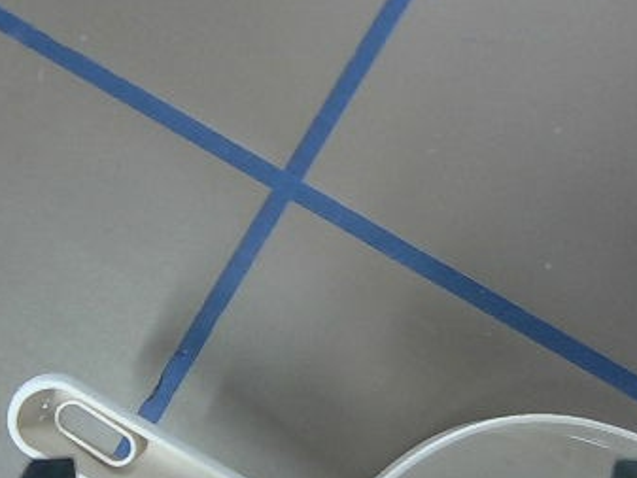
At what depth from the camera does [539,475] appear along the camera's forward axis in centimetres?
39.2

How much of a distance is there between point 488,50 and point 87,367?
238 millimetres

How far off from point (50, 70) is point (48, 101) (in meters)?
0.01

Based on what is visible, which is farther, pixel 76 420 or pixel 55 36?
pixel 55 36

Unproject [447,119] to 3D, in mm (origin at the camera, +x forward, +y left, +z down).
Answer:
(413, -59, -55)

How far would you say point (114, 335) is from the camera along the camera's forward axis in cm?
40.1

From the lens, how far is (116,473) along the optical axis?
1.279 feet

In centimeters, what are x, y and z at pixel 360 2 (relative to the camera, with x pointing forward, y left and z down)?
(42.3, -1.9, -11.2)

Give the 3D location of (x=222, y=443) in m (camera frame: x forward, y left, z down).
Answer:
(0.394, 0.044, 0.093)

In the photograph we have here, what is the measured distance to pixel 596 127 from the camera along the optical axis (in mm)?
411

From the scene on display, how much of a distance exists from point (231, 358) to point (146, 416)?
47mm

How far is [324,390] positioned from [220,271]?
7.3cm

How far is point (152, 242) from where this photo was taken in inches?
16.04

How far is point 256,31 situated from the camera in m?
0.42

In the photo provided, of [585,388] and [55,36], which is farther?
[55,36]

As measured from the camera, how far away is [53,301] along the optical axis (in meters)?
0.40

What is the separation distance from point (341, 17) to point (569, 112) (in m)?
0.12

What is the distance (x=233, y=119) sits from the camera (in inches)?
16.36

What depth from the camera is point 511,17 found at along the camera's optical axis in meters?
0.42

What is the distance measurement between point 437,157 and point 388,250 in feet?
0.16

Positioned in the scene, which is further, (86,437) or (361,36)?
(361,36)
